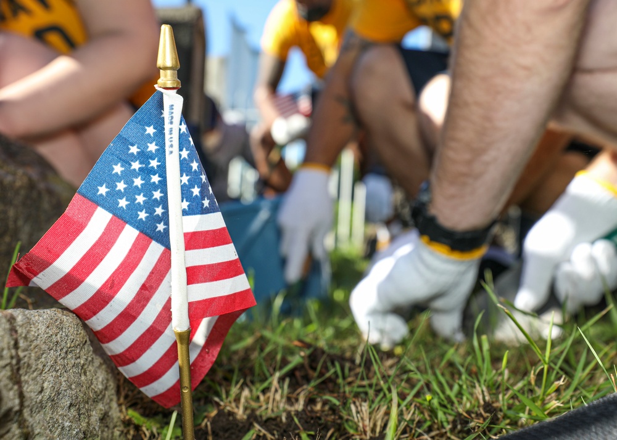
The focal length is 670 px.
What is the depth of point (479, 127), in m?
0.580
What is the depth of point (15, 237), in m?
0.572
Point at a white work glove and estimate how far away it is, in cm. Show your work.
Location: (413, 289)
Opposite edges: (353, 313), (476, 271)
Apparent span = √((476 − 353)² + (313 − 271)²) = 130 px
Real span ≈ 13.3 cm
Distance = focal length × real span / apparent span = 670 × 13.3 / 130 = 68.5 cm
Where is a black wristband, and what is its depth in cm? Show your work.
Location: (443, 232)
Opposite edges: (411, 206), (479, 248)
Apparent span = √((479 − 411)² + (248 − 206)²) = 80 px
Real span ≈ 7.6 cm
Distance = focal length × real span / apparent span = 670 × 7.6 / 80 = 63.6 cm
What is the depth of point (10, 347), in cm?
40.9
